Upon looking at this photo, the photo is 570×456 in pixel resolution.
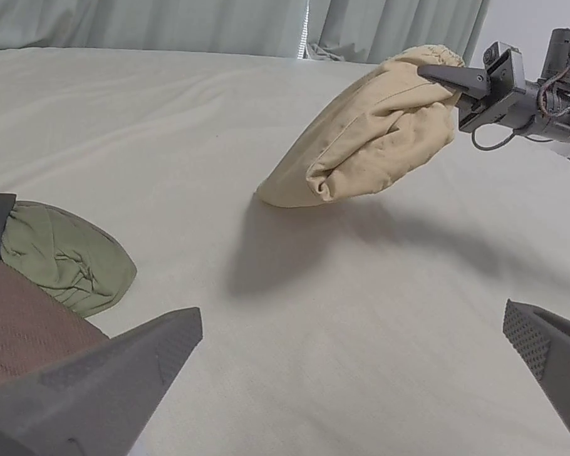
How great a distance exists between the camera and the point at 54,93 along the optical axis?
0.58m

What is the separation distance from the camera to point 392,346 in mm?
302

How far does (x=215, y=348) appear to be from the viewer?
279 mm

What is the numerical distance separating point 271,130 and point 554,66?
1.624 feet

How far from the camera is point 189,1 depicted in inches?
37.88

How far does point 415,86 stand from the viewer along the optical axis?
0.25 m

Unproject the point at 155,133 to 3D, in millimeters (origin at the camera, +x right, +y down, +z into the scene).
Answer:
(-226, -152, 530)

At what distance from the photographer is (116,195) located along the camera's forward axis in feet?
1.30

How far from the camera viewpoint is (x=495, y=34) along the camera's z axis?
1557 mm

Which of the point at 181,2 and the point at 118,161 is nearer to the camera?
the point at 118,161

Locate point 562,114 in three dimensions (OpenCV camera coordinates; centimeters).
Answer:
(28.3, -10.4, 24.3)

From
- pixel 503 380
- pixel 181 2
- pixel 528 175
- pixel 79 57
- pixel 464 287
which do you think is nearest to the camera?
pixel 503 380

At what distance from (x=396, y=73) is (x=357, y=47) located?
1.39 m

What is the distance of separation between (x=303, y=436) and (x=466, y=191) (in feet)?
1.67

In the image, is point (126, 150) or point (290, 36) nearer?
point (126, 150)

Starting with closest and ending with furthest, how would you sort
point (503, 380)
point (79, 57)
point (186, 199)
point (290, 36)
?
1. point (503, 380)
2. point (186, 199)
3. point (79, 57)
4. point (290, 36)

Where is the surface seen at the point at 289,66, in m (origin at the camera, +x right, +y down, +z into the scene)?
(0.003, -0.600, 1.126)

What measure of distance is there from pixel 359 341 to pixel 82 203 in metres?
0.34

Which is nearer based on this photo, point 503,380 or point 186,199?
point 503,380

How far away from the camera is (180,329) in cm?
9.7

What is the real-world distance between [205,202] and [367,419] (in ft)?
1.00

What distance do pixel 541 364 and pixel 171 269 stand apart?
0.32 meters

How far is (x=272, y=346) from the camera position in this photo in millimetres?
290
